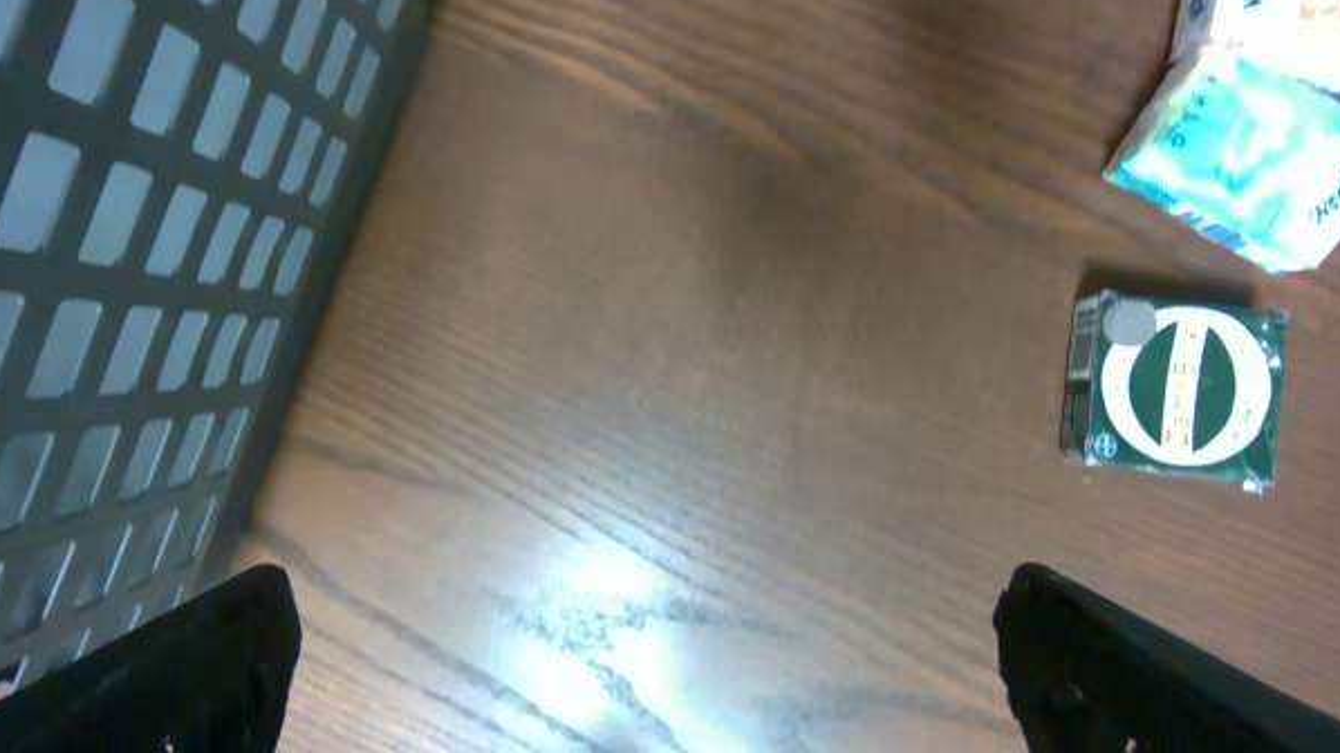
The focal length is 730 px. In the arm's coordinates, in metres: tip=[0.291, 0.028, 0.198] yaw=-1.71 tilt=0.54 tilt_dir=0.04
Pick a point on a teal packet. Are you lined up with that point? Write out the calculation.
Teal packet: at (1233, 155)
Where the gripper would land: (689, 472)
Gap right in the picture ≈ 0.194 m
Gap up in the picture ≈ 0.117 m
Picture right, in the arm's axes = (cos(yaw), sin(yaw)) = (cos(-1.71), sin(-1.71)) = (-0.139, -0.990)
Picture up, in the arm's axes = (-sin(yaw), cos(yaw)) = (0.990, -0.139)
Move = gap right × picture right + gap up × picture up = 0.194 × (-0.139, -0.990) + 0.117 × (0.990, -0.139) = (0.089, -0.208) m
Goal = tip + move = (0.291, 0.028) + (0.089, -0.208) = (0.380, -0.180) m
Distance to move = √(0.089² + (-0.208)²) = 0.226 m
Lined up (within 0.02 m)? 0.226 ≥ 0.02, so no
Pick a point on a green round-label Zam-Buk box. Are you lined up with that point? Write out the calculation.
Green round-label Zam-Buk box: at (1175, 361)
Where the gripper would land: (689, 472)
Gap right in the picture ≈ 0.174 m
Gap up in the picture ≈ 0.044 m
Picture right, in the arm's axes = (cos(yaw), sin(yaw)) = (cos(-1.71), sin(-1.71)) = (-0.139, -0.990)
Picture up, in the arm's axes = (-sin(yaw), cos(yaw)) = (0.990, -0.139)
Move = gap right × picture right + gap up × picture up = 0.174 × (-0.139, -0.990) + 0.044 × (0.990, -0.139) = (0.019, -0.178) m
Goal = tip + move = (0.291, 0.028) + (0.019, -0.178) = (0.310, -0.150) m
Distance to move = √(0.019² + (-0.178)²) = 0.179 m
Lined up (within 0.02 m)? 0.179 ≥ 0.02, so no
